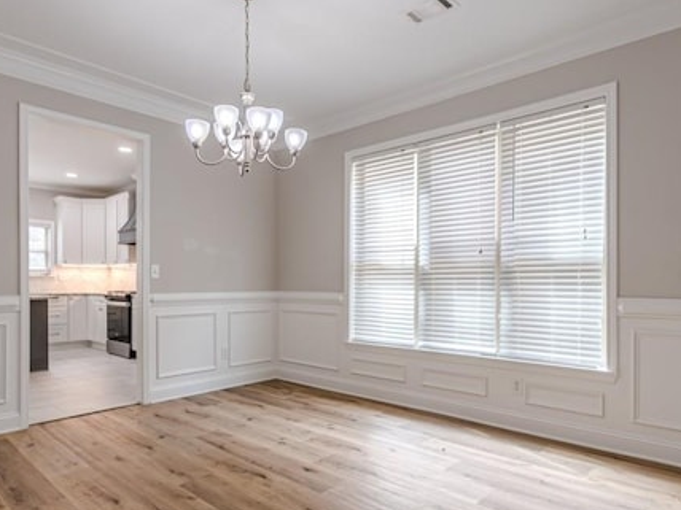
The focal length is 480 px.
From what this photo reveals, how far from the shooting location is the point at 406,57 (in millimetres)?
3759

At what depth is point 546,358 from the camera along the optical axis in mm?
3673

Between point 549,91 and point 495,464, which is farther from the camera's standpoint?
point 549,91

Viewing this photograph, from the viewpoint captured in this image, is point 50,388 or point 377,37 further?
point 50,388

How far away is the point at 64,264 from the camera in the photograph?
8.11m

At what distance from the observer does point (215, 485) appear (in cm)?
268

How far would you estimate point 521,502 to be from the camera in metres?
2.56

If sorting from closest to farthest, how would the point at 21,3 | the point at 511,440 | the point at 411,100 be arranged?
the point at 21,3 < the point at 511,440 < the point at 411,100

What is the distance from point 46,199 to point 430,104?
23.6ft

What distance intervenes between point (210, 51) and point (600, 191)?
2979mm

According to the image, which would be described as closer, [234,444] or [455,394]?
[234,444]

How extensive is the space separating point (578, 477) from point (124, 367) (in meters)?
5.32

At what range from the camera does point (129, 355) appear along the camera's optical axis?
267 inches

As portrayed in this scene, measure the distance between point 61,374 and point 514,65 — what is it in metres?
5.90

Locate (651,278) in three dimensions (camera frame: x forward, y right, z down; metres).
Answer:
(3.23, 1.99, 0.16)

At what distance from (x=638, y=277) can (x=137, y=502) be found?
333 centimetres

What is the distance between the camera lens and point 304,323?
5.29 m

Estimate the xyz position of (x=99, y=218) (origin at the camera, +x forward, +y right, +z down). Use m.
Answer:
(8.46, -4.43, -0.67)

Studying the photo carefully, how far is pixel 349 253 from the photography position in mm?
4912

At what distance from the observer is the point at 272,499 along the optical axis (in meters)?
2.52

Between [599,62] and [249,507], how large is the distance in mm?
3631

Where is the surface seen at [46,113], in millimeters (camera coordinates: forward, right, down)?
(3712, -2377, -1141)

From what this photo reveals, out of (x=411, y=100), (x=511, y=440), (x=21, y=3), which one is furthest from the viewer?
(x=411, y=100)
